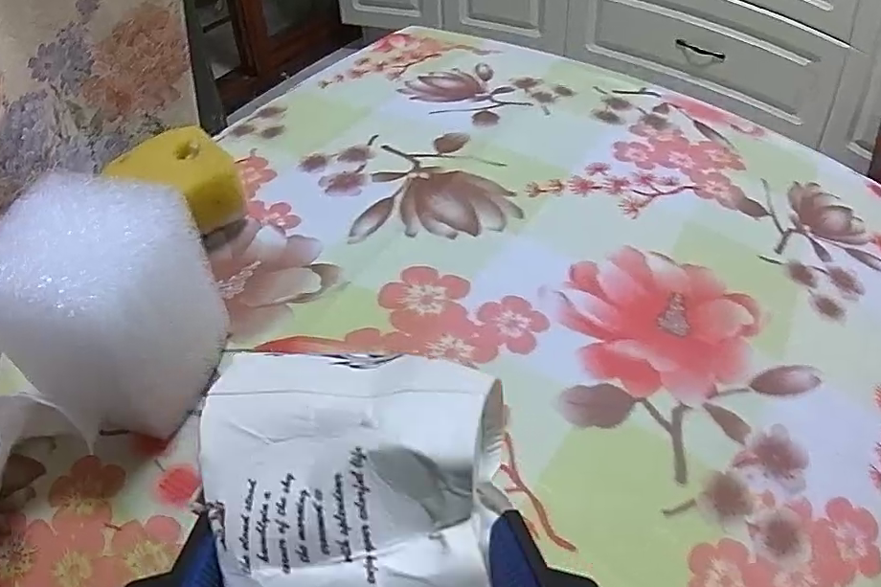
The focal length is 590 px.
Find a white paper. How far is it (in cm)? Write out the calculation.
Position in the image: (350, 496)
Endpoints: (206, 502), (495, 504)
Apparent span = sqrt((495 - 206)^2 + (504 - 502)^2) = 289 px
Real span: about 5.4 cm
Depth = focal length * real span / apparent span = 590 * 5.4 / 289 = 11.0 cm
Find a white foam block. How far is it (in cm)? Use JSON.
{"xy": [94, 284], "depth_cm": 13.9}
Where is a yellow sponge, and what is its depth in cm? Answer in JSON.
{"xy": [179, 159], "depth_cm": 23.1}
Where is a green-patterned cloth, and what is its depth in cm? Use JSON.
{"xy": [796, 418], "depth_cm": 15.6}
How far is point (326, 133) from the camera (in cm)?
28.5
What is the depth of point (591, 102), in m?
0.283
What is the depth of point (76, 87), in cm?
44.1
